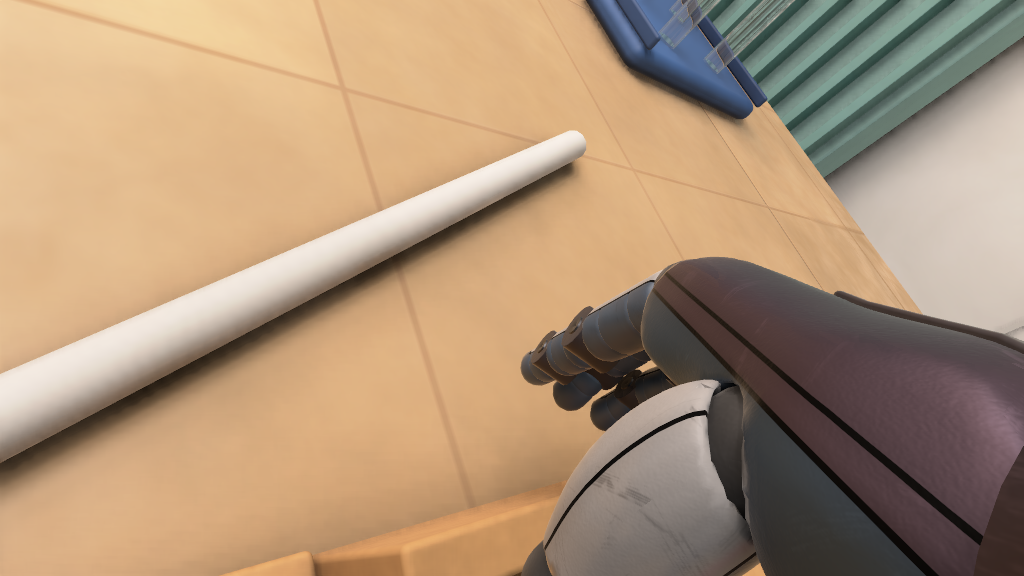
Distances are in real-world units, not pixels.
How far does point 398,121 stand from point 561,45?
0.27 m

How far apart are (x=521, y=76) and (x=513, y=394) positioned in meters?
0.28

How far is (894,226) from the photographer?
1367 millimetres

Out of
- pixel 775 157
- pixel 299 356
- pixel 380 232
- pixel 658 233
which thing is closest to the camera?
pixel 299 356

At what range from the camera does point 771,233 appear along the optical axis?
58.4 centimetres

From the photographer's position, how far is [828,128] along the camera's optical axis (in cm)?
130.3

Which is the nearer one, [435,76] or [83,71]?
[83,71]

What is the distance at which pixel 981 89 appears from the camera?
49.30 inches

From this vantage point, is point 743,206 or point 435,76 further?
point 743,206

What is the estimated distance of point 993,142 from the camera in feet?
4.05

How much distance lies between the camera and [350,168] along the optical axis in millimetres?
263

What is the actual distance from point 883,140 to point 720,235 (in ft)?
3.91

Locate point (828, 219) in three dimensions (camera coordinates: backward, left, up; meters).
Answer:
(-0.763, -0.424, 0.092)

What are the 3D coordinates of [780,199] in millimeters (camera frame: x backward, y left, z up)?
(-675, -318, 105)

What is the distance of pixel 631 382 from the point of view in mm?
177

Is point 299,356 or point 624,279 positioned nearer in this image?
point 299,356

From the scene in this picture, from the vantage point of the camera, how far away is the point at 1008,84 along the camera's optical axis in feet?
4.00

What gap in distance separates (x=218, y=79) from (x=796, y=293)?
0.818ft

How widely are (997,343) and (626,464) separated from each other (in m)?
0.04

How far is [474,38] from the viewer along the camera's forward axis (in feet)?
1.37

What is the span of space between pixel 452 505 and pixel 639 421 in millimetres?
140

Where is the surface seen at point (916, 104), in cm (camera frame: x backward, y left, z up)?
(-127.4, -90.5, 41.1)

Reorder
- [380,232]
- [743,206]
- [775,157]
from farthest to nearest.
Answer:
1. [775,157]
2. [743,206]
3. [380,232]
